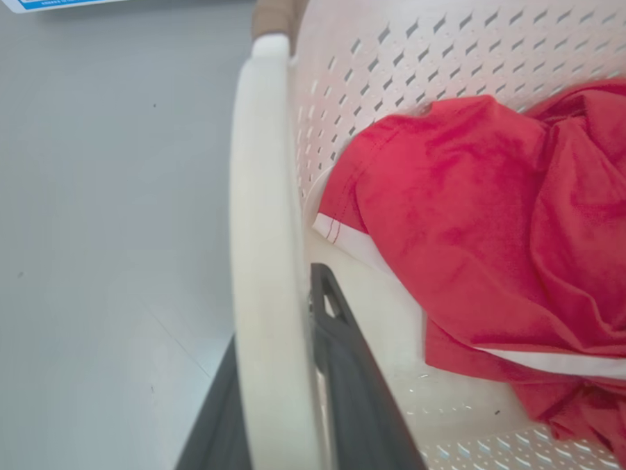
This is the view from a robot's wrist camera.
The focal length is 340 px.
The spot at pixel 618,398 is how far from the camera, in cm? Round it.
It's about 17 centimeters away.
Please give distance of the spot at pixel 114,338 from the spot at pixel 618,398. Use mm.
I'd say 280 millimeters.
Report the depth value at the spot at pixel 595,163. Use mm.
179 millimeters, roughly.
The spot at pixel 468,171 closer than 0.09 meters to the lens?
Nope.
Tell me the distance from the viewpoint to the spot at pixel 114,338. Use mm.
I'd say 204 millimeters.
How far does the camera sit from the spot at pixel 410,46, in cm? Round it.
16 centimeters from the camera.
